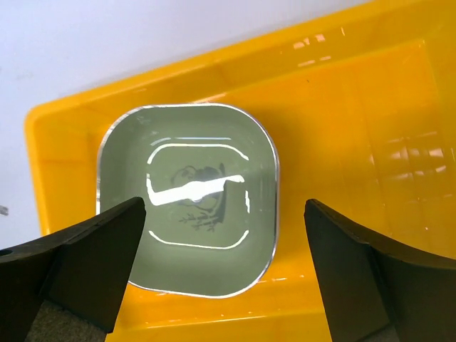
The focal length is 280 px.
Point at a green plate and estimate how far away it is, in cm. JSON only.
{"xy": [200, 162], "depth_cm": 23.7}
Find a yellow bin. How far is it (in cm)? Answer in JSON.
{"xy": [350, 89], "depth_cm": 24.8}
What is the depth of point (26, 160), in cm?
32.3
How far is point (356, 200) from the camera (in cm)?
24.5
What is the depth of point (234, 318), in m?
0.27
